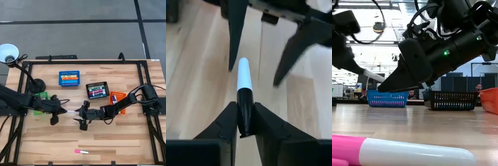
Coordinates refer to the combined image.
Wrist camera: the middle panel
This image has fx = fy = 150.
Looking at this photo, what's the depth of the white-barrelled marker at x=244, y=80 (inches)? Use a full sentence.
From where the picture was taken, the white-barrelled marker at x=244, y=80 is about 5 inches away.
